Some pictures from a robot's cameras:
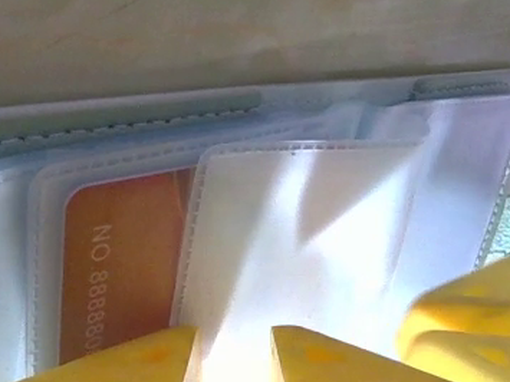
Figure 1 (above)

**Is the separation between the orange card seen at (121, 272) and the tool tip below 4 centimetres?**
yes

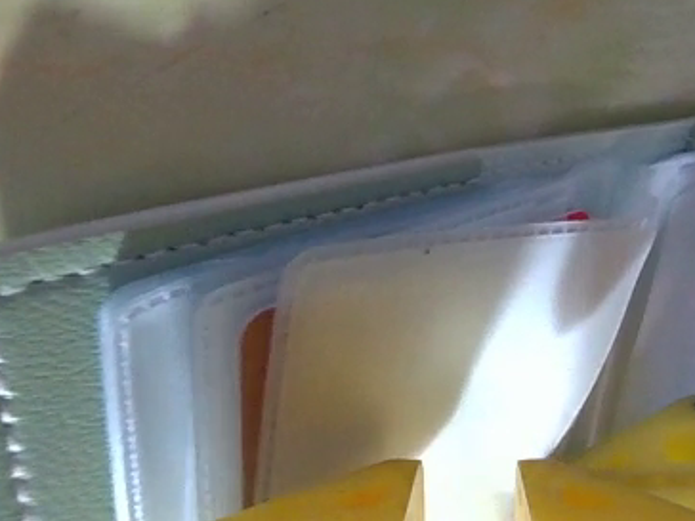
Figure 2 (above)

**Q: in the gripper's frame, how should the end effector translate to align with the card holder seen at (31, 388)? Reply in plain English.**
4.1 centimetres left and 2.4 centimetres up, then it's aligned.

